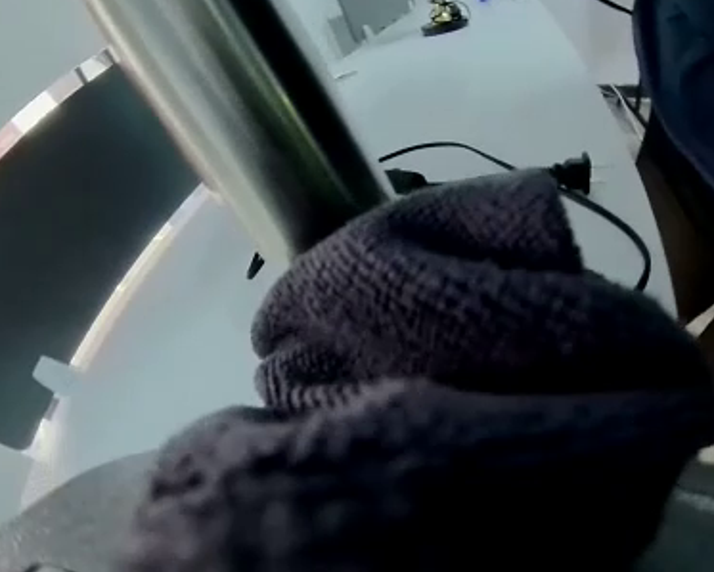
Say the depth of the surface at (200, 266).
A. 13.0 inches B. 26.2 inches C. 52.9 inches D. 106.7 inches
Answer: A. 13.0 inches
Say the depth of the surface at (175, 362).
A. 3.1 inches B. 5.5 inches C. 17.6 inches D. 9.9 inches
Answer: D. 9.9 inches
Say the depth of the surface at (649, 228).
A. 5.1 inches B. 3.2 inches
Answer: A. 5.1 inches
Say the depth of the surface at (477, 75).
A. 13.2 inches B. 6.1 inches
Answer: A. 13.2 inches
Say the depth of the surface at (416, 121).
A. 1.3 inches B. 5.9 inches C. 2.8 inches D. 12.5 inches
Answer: D. 12.5 inches
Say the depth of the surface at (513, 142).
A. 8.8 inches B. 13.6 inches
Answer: A. 8.8 inches
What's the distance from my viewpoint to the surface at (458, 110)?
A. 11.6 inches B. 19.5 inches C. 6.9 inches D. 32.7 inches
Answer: A. 11.6 inches
